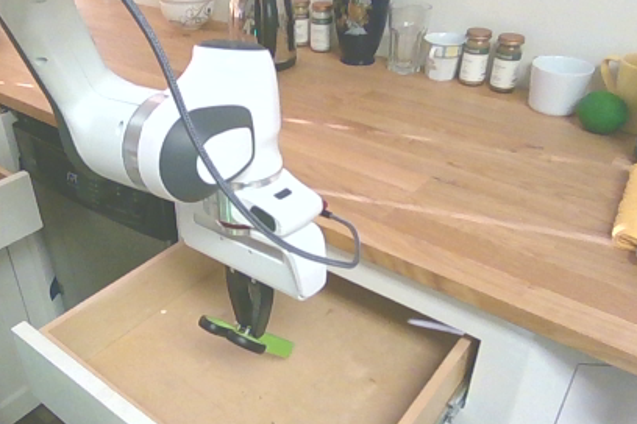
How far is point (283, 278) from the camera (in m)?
0.635
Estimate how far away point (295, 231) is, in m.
0.607
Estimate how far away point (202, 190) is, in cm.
52.9
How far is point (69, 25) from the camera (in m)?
0.516
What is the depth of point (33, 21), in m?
0.473
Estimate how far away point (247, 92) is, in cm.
56.0
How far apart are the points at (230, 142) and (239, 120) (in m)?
0.022
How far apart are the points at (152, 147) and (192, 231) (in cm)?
22.8
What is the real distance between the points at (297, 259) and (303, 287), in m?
0.034
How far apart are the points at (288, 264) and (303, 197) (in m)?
0.070
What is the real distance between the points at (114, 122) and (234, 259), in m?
0.221
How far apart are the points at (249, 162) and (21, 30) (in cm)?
21.9
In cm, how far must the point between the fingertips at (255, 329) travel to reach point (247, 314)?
2.6
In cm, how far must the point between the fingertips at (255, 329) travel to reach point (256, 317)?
3.9
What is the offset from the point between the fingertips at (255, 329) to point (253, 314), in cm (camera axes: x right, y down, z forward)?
-0.2, -2.4, -3.0
